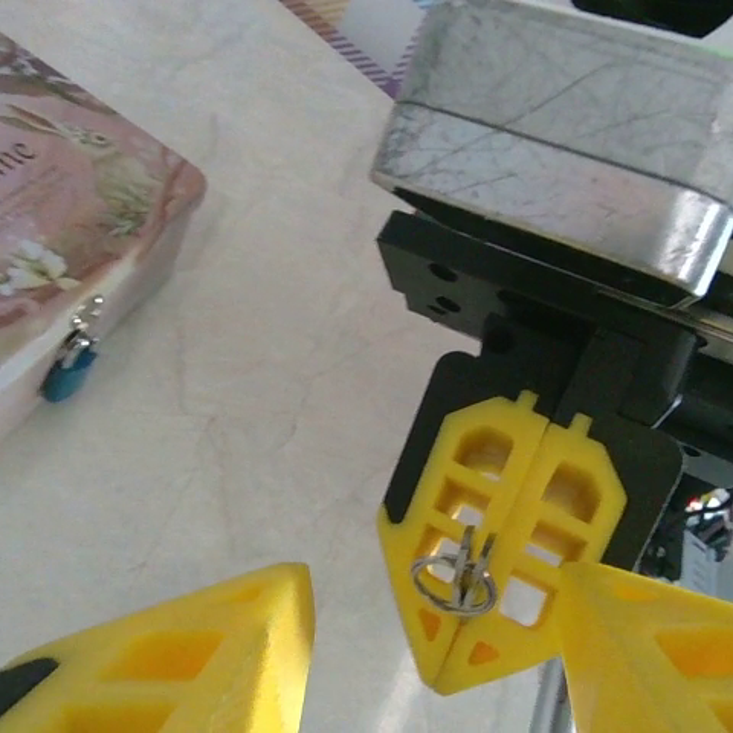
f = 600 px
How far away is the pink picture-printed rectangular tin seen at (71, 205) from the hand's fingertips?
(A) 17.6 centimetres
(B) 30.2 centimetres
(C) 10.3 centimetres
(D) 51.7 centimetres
B
